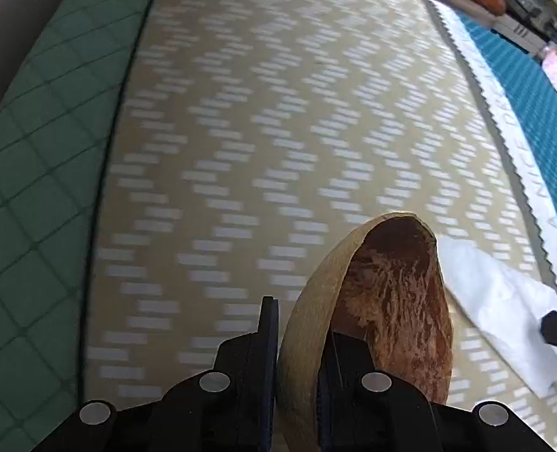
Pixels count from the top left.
**Question:** For this image, determine the depth of the spot at x=289, y=15.
a: 15.8 centimetres
b: 42.6 centimetres
c: 25.9 centimetres
**Answer:** c

**Question:** Which is the far one, the spot at x=58, y=388 or the spot at x=462, y=191?
a: the spot at x=462, y=191
b: the spot at x=58, y=388
**Answer:** a

**Question:** Camera-to-spot at x=237, y=352 range?
a: 9.3 centimetres
b: 5.5 centimetres
**Answer:** a

